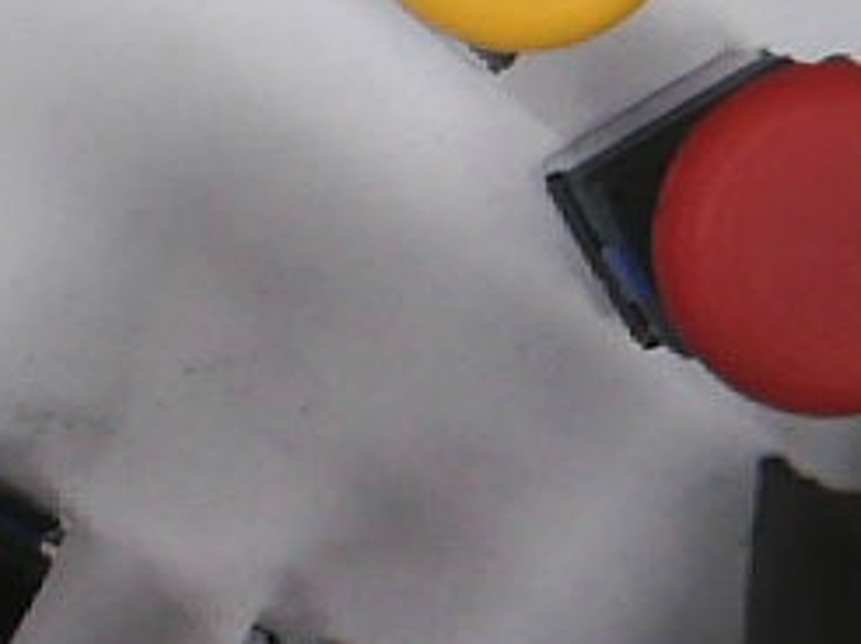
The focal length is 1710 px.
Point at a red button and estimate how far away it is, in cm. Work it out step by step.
Pixel: (831, 208)
Endpoints: (829, 61), (829, 411)
Apparent size = 411 − 61 = 350 px
Actual size ≈ 3.8 cm
Depth = focal length × actual size ÷ apparent size = 1710 × 3.8 ÷ 350 = 18.6 cm
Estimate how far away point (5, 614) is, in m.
0.229
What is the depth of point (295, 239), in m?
0.260
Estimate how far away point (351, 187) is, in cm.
25.9
